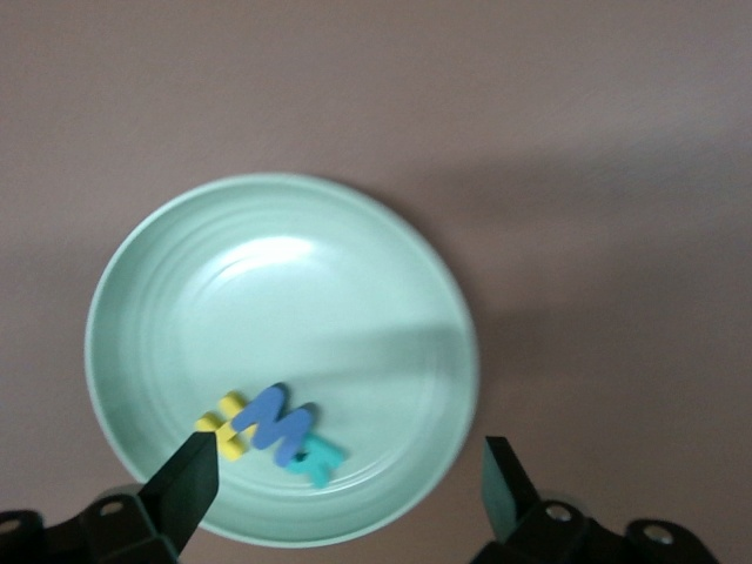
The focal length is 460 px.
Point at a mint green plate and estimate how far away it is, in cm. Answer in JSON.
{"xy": [262, 281], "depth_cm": 24.5}
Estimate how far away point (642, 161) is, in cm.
22.6
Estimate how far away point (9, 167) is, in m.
0.24
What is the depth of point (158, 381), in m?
0.26
